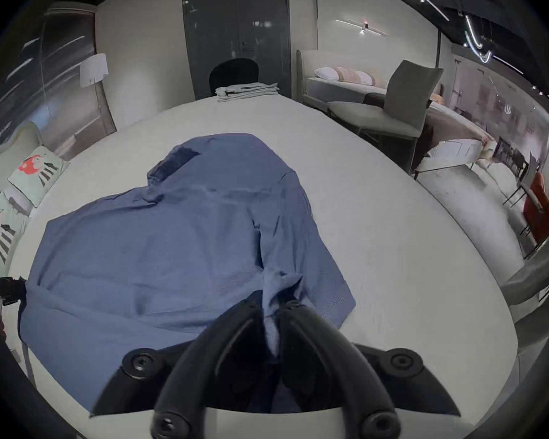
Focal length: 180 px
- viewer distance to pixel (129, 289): 0.126 m.
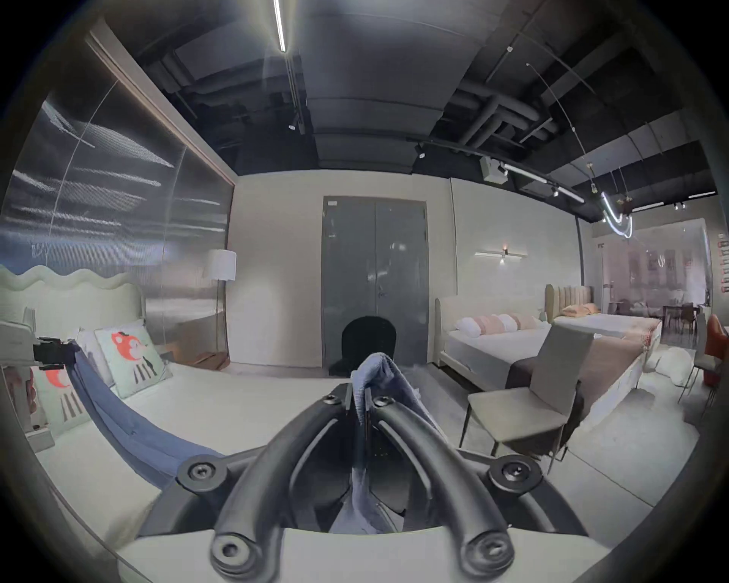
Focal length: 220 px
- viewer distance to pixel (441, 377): 2.433 m.
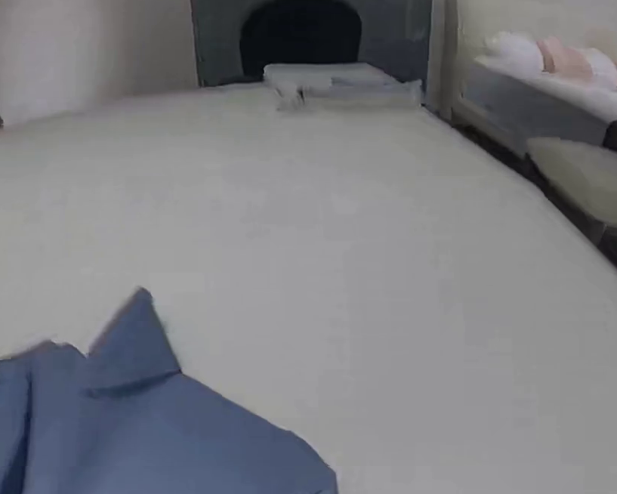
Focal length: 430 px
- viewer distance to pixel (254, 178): 0.509 m.
